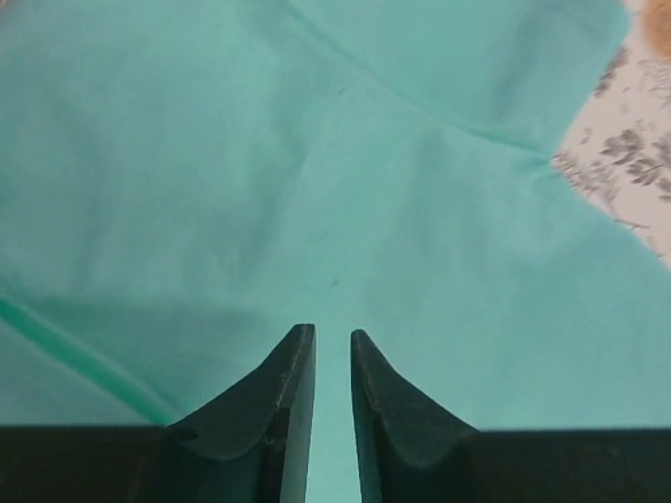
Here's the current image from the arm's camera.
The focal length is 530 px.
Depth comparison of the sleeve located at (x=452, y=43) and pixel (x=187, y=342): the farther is the sleeve located at (x=452, y=43).
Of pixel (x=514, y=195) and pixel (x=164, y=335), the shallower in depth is pixel (x=164, y=335).
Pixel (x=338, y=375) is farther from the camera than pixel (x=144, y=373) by 31 mm.
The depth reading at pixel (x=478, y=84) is 233 mm.
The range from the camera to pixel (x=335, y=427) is 208 mm.
